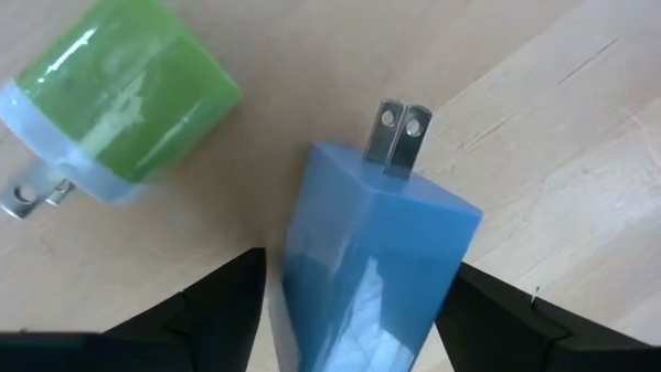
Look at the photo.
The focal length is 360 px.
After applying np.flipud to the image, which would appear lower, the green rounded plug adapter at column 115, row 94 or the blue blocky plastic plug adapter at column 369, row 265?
The green rounded plug adapter.
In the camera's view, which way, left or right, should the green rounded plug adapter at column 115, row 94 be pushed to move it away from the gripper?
Left.
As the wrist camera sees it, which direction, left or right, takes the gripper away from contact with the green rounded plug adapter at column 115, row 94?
Right.
